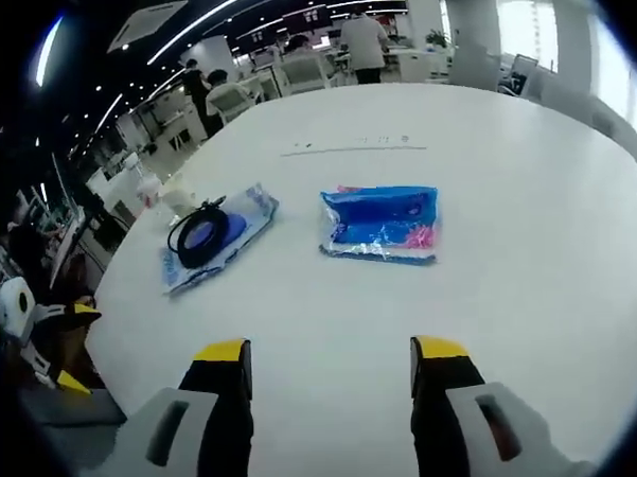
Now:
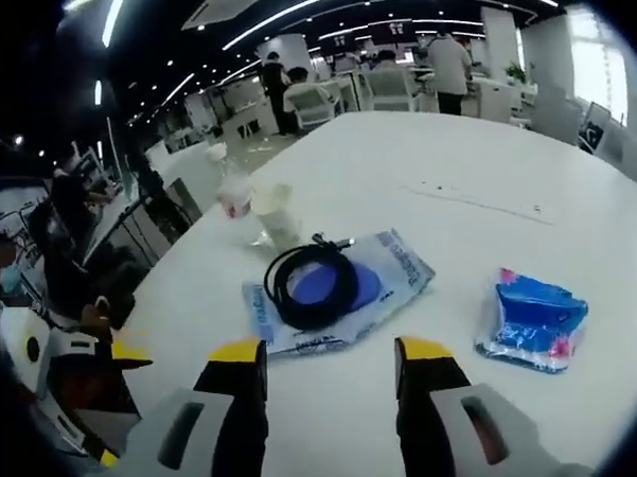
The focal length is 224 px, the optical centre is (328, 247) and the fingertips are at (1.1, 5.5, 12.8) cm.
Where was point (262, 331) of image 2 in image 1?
[170, 276]
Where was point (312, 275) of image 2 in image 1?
[200, 230]
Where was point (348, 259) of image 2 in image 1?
[224, 212]
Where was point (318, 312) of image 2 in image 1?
[203, 252]
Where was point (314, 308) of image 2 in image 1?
[200, 250]
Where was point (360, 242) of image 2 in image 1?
[234, 199]
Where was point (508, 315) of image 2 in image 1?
[342, 217]
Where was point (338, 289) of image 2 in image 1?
[215, 233]
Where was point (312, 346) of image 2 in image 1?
[198, 275]
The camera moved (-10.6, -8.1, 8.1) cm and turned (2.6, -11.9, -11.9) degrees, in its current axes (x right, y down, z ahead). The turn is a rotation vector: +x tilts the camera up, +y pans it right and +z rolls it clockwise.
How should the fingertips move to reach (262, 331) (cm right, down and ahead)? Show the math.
Same point in image 1: (170, 276)
Lens distortion: too large to triangulate
Depth ≈ 23.3 cm
Right of the camera ≈ -7.5 cm
Down from the camera ≈ 9.5 cm
From the fingertips = (right, down, depth) - fingertips = (-7.5, 9.5, 23.3) - (1.1, 5.5, 12.8) = (-8.6, 4.0, 10.5) cm
Between the fingers? no
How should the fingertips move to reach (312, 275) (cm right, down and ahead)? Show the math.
Same point in image 1: (200, 230)
Lens distortion: too large to triangulate
Depth ≈ 27.6 cm
Right of the camera = (x - centre x) · depth / focal length = (312 - 328) · 27.6 / 224 = -2.0 cm
Down from the camera = (y - centre y) · depth / focal length = (275 - 247) · 27.6 / 224 = 3.5 cm
From the fingertips = (right, down, depth) - fingertips = (-2.0, 3.5, 27.6) - (1.1, 5.5, 12.8) = (-3.1, -2.0, 14.8) cm
Between the fingers? no
